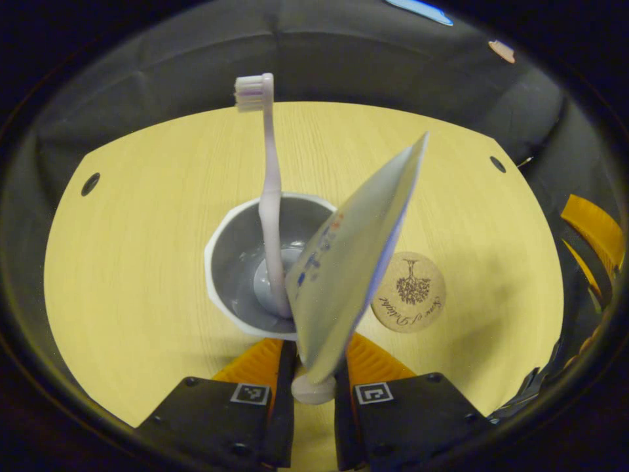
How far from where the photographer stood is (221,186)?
235mm

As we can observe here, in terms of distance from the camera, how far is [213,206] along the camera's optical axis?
222mm

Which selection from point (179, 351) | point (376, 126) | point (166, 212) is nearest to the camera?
point (179, 351)

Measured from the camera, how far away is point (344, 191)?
0.809 ft

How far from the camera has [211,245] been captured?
100 mm

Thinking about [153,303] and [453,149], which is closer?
[153,303]

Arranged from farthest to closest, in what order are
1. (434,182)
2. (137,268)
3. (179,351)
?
1. (434,182)
2. (137,268)
3. (179,351)

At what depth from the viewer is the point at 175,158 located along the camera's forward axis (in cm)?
25.2

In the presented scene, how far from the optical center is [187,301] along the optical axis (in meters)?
0.17

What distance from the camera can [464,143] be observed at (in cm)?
35.5

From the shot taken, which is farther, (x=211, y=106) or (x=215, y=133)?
(x=211, y=106)

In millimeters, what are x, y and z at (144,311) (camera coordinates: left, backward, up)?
(185, -158, -92)

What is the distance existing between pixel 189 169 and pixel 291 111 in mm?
215

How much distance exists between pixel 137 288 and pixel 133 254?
0.05 m

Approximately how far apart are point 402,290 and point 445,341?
97mm

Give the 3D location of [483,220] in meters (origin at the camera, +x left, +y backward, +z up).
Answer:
(-0.275, -0.259, 0.030)

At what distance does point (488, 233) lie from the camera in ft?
0.82

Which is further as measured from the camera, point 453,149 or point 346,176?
point 453,149

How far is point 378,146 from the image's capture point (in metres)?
0.29

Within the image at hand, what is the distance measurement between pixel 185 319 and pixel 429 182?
370 millimetres

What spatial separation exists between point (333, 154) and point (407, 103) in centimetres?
35.3

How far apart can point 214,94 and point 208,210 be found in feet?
1.19

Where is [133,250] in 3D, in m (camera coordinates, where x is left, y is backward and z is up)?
(0.222, -0.187, -0.019)
